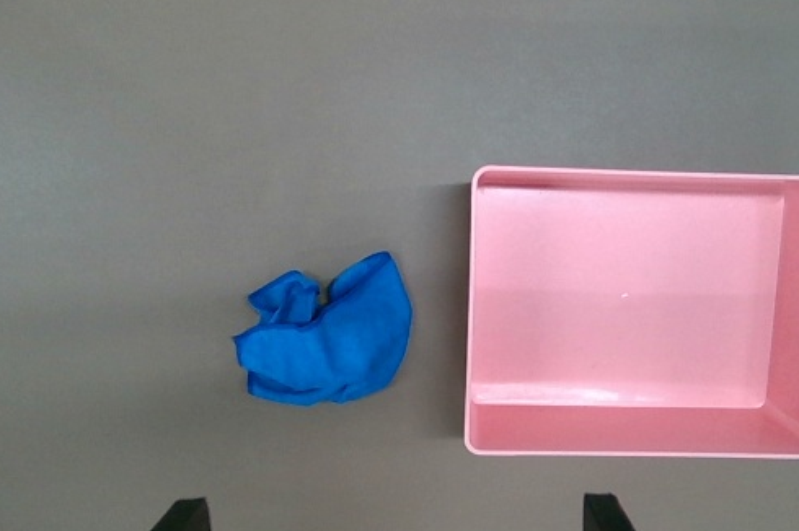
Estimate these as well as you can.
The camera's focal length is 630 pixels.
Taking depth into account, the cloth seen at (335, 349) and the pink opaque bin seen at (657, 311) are 0.315 meters apart.
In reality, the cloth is 0.118 meters wide.
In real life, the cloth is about 0.169 meters long.
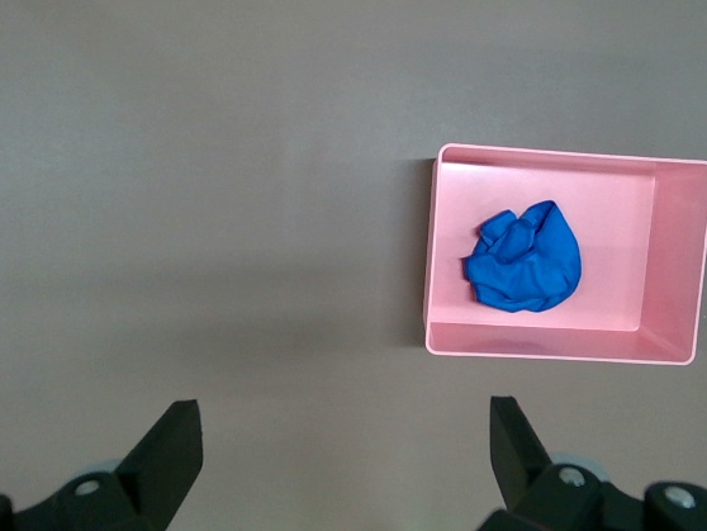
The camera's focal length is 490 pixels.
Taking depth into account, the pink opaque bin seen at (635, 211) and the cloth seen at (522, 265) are 0.180 meters apart.
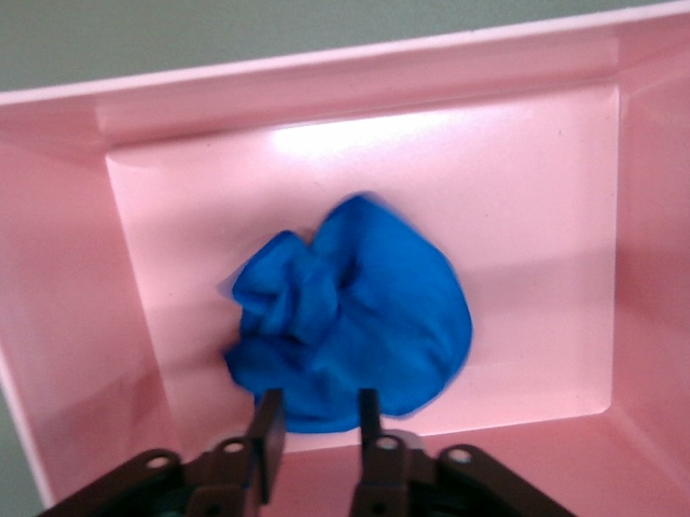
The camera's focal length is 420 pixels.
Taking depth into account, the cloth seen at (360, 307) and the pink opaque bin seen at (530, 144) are 0.137 meters apart.
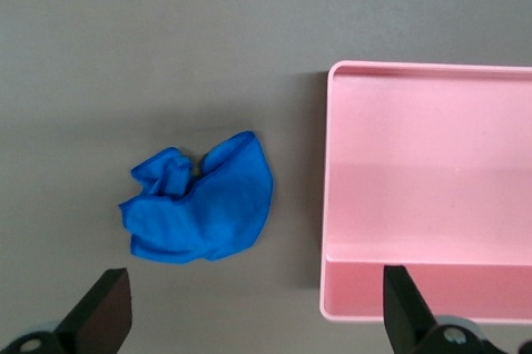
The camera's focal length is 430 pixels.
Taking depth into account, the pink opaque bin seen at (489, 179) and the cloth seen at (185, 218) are 0.336 meters apart.
